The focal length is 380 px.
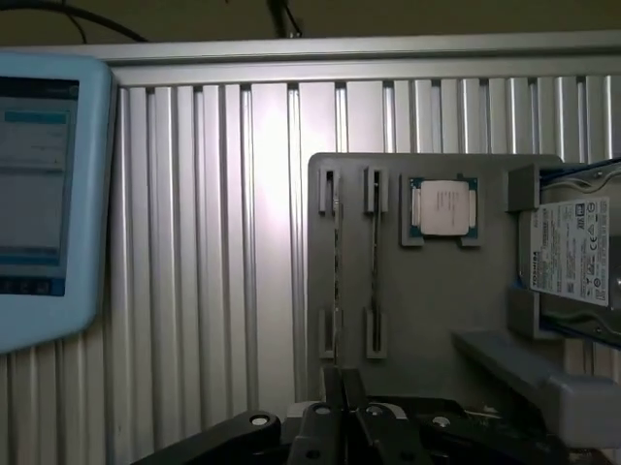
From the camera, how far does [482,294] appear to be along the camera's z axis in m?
0.306

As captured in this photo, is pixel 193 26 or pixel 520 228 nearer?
pixel 520 228

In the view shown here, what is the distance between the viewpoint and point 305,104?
31.7 cm

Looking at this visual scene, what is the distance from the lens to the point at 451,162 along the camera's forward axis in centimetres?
30.8

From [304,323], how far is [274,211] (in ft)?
0.313

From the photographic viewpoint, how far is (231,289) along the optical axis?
0.315 metres

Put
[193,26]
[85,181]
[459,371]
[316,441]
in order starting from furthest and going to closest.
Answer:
1. [193,26]
2. [459,371]
3. [85,181]
4. [316,441]

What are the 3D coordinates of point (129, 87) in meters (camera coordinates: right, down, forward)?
(-0.152, -0.126, 0.319)

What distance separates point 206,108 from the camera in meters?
0.318

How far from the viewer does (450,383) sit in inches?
12.01

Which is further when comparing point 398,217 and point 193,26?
point 193,26

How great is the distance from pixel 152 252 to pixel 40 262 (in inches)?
3.11

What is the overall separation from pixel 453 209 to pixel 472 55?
0.137m

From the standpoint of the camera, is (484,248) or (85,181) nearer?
(85,181)

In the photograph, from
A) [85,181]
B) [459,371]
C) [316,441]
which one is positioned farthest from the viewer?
[459,371]

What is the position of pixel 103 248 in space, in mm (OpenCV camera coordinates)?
(-159, 9, 293)

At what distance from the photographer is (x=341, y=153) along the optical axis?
1.018ft

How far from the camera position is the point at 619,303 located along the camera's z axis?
201mm

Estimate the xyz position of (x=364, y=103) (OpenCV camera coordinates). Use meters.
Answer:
(0.045, -0.112, 0.317)

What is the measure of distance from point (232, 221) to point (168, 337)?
11.0 cm

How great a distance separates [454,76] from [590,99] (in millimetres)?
115

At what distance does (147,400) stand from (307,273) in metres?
0.169

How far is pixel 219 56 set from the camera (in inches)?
12.46
